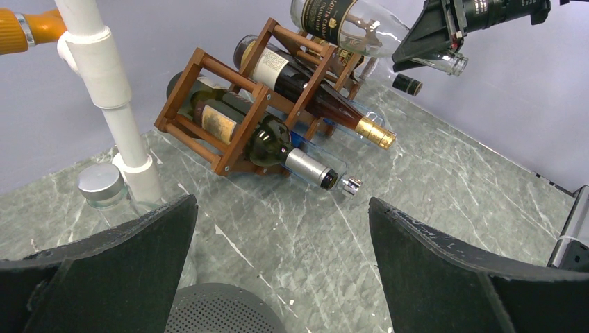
### Based on this wrist cam shot, is the wine rack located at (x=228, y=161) left of where the TCP is now?
yep

### Where is the dark green bottle located at (x=219, y=107) left-right relative to the gripper fingers, and how far?
Best guess: 0.101 m left.

### how far till the fingertips are even with the wine rack
Roughly 0.163 m ahead of the tips.

### In gripper-forward terms, how far away is the dark green bottle located at (x=219, y=107) from the tips?
About 0.251 m, forward only.

